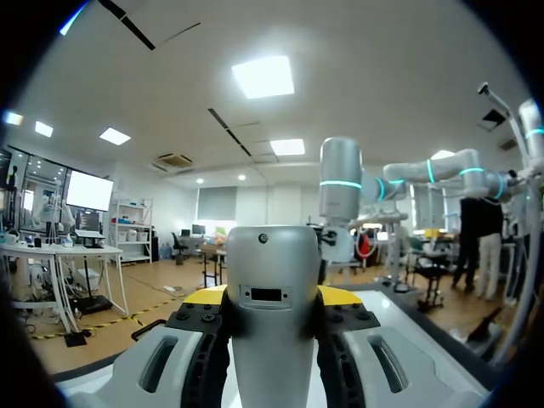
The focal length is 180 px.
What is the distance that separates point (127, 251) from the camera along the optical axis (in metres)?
3.343

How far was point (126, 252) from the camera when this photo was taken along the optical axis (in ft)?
10.756

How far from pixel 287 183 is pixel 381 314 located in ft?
16.246

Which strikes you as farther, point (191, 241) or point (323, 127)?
point (191, 241)

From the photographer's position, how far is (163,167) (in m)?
4.057

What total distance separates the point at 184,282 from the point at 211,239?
53.61 inches

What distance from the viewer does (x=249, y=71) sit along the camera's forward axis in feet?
4.671

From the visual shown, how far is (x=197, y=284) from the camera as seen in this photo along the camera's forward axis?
9.256 feet

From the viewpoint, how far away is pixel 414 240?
192.4 centimetres

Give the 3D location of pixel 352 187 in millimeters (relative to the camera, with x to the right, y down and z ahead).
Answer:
(163, -49, 361)

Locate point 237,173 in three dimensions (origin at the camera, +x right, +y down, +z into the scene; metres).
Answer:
(-1.028, -0.972, 4.643)

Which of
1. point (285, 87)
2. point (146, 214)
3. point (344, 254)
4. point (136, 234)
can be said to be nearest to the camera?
point (344, 254)

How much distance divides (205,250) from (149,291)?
1275mm

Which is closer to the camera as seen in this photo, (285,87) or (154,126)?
(285,87)

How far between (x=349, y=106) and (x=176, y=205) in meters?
5.418

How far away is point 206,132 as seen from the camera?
271.5cm

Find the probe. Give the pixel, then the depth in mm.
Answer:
(272, 332), 72 mm

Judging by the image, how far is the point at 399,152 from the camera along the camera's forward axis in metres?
3.057
